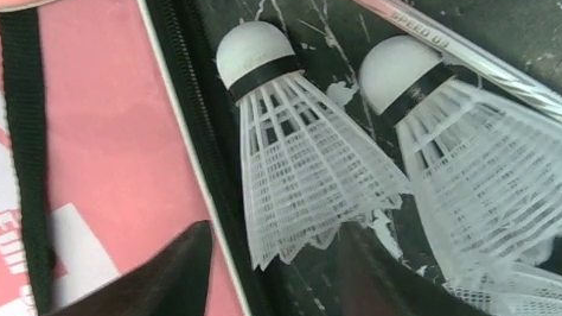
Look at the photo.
> The gripper won't move. Which way, right or left in this image, does the pink racket shaft near (487, 67) have to travel to get in line with it?
1. left
2. right
1
> As seen in the frame, should the white shuttlecock near (299, 157) be carried up or down to reach the pink racket shaft near (487, 67)?
1. down
2. up
2
> Keeping the white shuttlecock near (299, 157) where it is, which way must the pink racket shaft near (487, 67) be moved to reach it, right or left?
1. left
2. right
1
